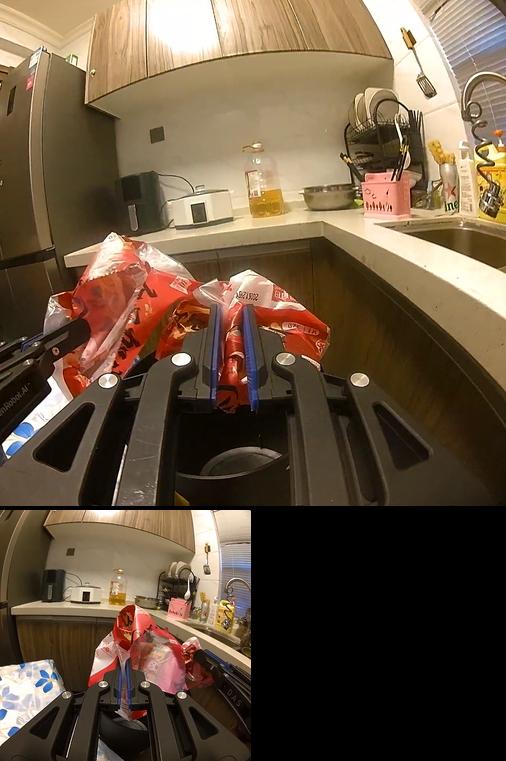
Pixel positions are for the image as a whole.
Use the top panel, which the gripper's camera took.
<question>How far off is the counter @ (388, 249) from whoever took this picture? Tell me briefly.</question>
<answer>The counter @ (388, 249) sits 30.1 cm from the camera.</answer>
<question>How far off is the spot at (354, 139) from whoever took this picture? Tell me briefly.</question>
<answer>The spot at (354, 139) sits 107.5 cm from the camera.</answer>
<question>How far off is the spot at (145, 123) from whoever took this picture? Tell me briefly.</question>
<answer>The spot at (145, 123) sits 115.2 cm from the camera.</answer>
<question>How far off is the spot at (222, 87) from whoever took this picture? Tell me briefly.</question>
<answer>The spot at (222, 87) sits 107.0 cm from the camera.</answer>
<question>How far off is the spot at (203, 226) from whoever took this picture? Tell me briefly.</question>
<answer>The spot at (203, 226) sits 94.9 cm from the camera.</answer>
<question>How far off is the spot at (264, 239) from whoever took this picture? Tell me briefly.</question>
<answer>The spot at (264, 239) sits 71.4 cm from the camera.</answer>
